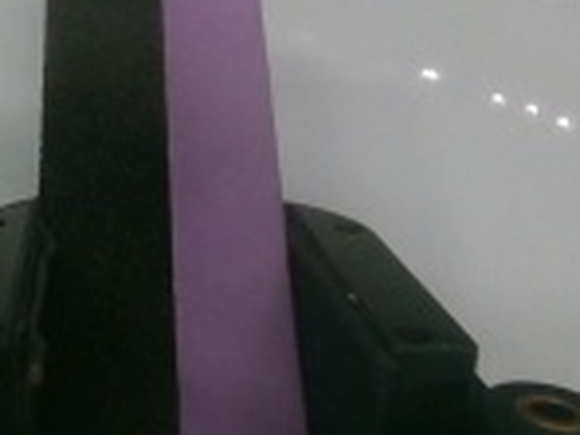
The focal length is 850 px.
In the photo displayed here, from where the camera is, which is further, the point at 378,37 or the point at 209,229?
the point at 378,37

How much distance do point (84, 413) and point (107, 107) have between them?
0.04 metres

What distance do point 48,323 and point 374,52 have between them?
0.12m

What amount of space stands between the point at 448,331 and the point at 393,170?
97mm

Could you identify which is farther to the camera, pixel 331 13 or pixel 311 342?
pixel 331 13

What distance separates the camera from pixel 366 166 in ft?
0.57

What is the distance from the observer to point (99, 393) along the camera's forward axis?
85 mm

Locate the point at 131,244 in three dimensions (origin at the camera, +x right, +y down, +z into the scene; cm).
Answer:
(-1.8, 0.3, 9.3)

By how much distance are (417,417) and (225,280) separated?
27 millimetres

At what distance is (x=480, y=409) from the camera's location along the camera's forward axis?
0.250ft

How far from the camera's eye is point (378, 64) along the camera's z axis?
0.18 meters

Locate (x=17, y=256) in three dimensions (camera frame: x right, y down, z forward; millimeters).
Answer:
(-28, 4, 84)

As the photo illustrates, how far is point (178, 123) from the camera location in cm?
10.3

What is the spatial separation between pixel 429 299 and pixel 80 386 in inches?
1.37

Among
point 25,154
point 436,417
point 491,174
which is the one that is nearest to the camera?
point 436,417

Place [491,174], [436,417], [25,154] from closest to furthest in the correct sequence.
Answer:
[436,417], [25,154], [491,174]

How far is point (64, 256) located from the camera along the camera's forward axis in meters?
0.09

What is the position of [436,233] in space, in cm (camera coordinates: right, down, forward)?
(2.6, 0.3, 17.0)

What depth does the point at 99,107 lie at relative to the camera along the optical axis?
0.10 metres

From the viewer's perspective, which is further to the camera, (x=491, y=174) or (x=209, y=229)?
(x=491, y=174)

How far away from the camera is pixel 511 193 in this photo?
7.02 inches

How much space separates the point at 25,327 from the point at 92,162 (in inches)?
1.08

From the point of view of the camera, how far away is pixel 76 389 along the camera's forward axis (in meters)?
0.08
